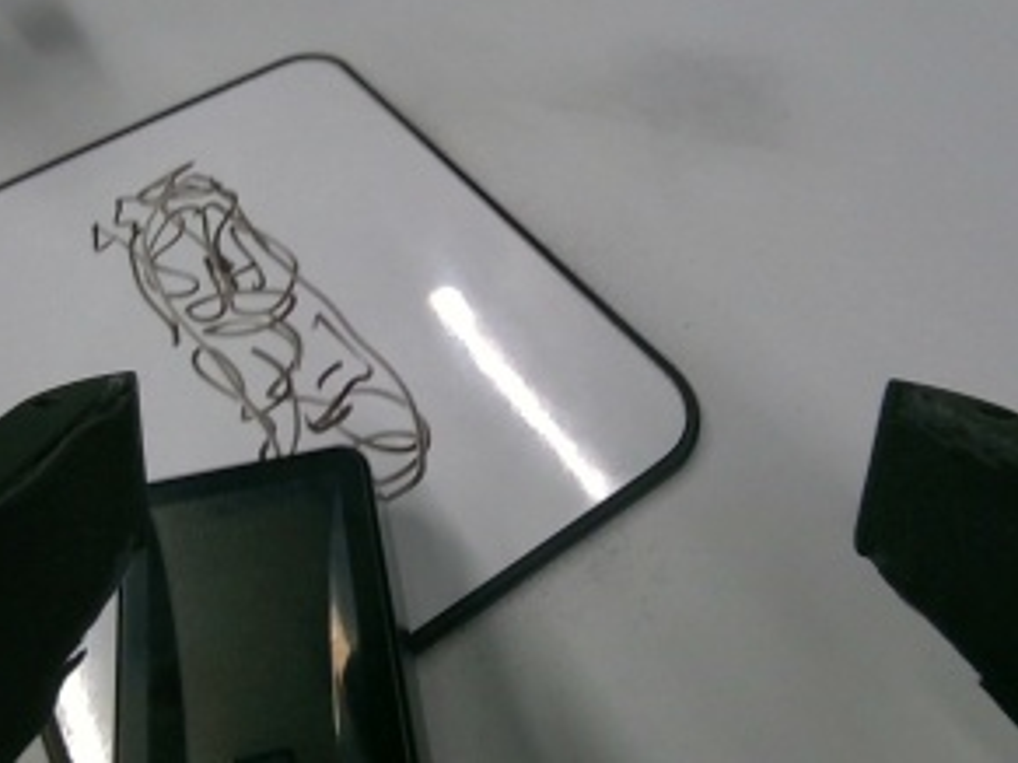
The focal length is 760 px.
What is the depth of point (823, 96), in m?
0.25
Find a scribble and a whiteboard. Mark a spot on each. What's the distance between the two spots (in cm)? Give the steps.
Scribble: at (281, 355), depth ≈ 20.5 cm
Whiteboard: at (260, 257), depth ≈ 22.6 cm
Difference across the image ≈ 3.1 cm
Depth difference = 22.6 − 20.5 = 2.1 cm
Straight-line distance = √(difference across the image² + depth difference²) = √(3.1² + 2.1²) = 3.7 cm
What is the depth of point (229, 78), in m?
0.29
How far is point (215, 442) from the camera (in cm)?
19.1
